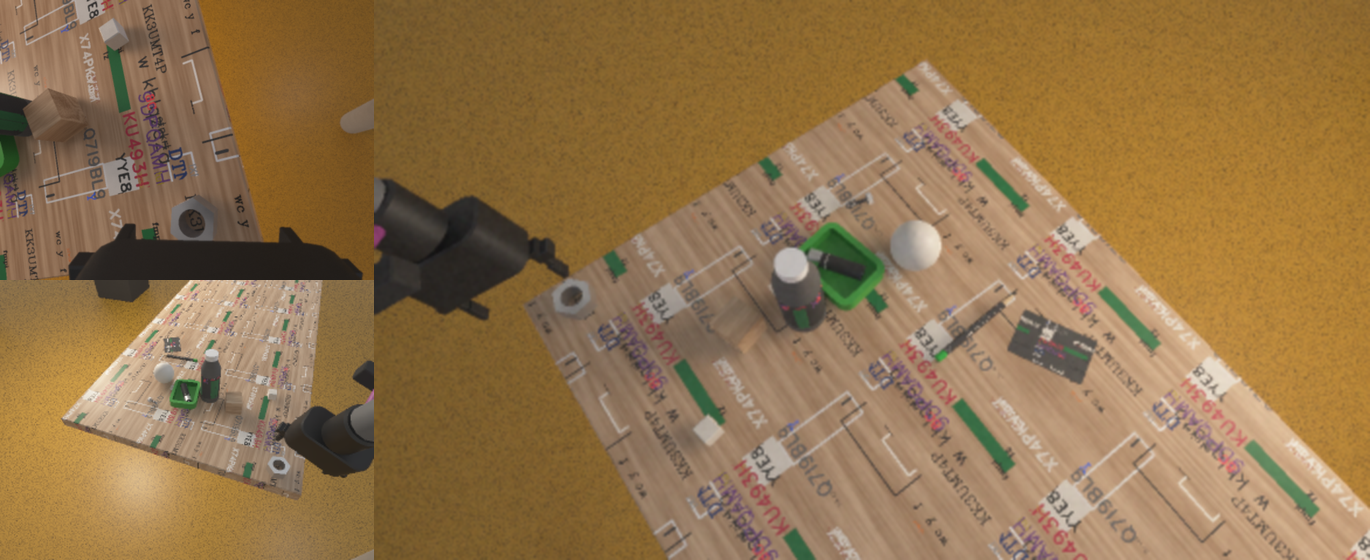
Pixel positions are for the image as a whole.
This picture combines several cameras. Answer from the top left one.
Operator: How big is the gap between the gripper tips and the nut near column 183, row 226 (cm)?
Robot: 7.1
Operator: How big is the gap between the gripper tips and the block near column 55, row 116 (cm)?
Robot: 19.0
